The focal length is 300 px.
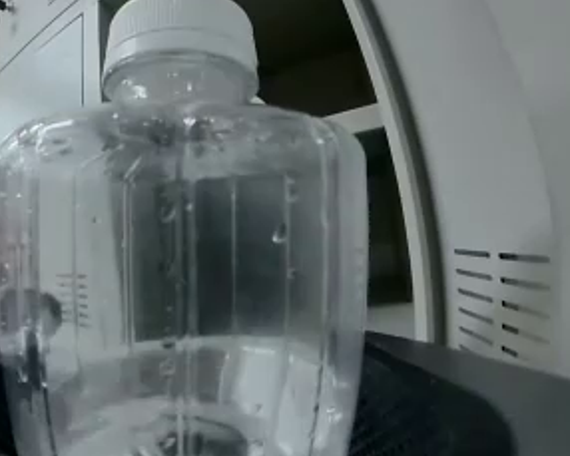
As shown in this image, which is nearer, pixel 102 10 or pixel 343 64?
pixel 102 10

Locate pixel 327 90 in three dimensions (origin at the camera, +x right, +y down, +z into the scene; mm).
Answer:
(93, -259, 558)

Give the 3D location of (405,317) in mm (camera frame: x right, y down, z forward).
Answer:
(146, 107, 372)

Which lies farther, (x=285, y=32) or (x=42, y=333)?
(x=285, y=32)

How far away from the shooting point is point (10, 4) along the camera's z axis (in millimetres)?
290

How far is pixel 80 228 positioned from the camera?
5.4 centimetres

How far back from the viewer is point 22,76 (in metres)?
0.282

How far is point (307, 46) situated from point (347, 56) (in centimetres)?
8.8

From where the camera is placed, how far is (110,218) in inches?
2.22

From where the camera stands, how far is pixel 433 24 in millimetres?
134

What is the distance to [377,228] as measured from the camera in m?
0.575

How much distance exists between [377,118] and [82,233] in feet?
0.765

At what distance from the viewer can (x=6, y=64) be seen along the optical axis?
29.6cm

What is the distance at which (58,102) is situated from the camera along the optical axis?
0.260 metres

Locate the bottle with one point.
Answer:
(184,363)

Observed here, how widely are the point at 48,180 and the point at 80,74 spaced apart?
30.3 centimetres

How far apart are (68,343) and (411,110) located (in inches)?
7.97
